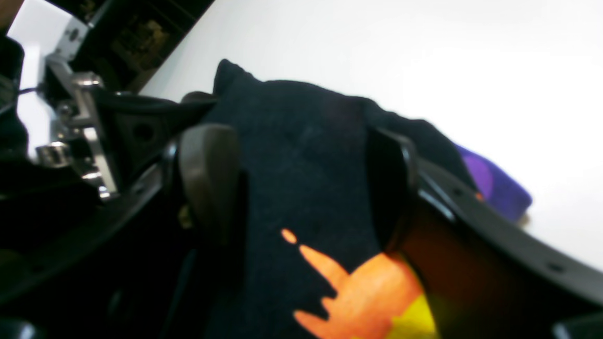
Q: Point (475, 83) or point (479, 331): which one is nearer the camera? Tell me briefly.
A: Point (479, 331) is closest.
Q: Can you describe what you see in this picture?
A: A dark cloth with orange, yellow and purple patches is between two black gripper fingers, with a plain white surface behind it.
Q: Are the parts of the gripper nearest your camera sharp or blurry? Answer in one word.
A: Blurry
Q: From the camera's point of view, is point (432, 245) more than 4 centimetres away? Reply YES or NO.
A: YES.
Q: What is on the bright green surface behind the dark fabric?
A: The surface is white, not green.
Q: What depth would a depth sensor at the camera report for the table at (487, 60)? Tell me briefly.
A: Somewhere near 14.3 centimetres.
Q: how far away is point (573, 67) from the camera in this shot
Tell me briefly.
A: Roughly 11.9 centimetres.
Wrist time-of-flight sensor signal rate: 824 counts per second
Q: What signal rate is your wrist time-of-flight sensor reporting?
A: It is reporting 824 counts per second.
